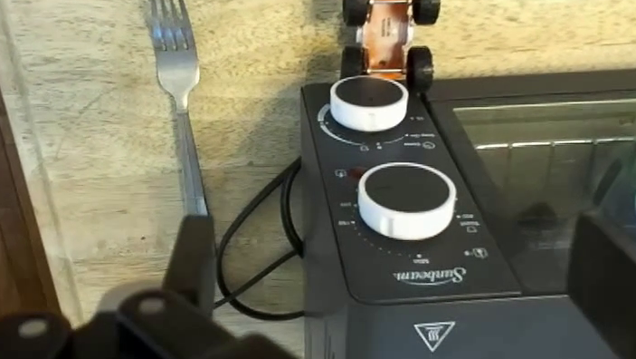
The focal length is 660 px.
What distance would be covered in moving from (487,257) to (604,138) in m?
0.14

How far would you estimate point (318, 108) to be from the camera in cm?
38.9

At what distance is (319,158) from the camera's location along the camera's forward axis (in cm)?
34.8

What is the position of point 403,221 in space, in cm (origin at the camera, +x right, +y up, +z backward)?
(3.6, -1.8, -28.5)

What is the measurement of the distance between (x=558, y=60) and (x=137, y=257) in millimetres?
323

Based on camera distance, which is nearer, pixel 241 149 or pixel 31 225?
pixel 241 149

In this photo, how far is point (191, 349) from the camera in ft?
0.33

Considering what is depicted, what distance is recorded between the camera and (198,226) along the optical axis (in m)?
0.15

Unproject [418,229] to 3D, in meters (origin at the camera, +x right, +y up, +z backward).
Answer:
(0.042, -0.021, -0.287)

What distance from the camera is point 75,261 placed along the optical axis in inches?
18.87

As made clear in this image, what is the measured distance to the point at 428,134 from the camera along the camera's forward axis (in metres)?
0.37

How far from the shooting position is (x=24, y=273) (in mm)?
1551

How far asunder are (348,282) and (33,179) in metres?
0.27

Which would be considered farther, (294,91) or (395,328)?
(294,91)

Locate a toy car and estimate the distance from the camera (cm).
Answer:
[385, 23], 39.8 cm

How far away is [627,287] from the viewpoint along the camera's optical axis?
14.0 cm

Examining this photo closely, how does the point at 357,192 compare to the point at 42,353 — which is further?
the point at 357,192

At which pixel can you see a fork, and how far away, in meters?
(178, 75), 0.417 meters

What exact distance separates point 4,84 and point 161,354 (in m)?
0.37
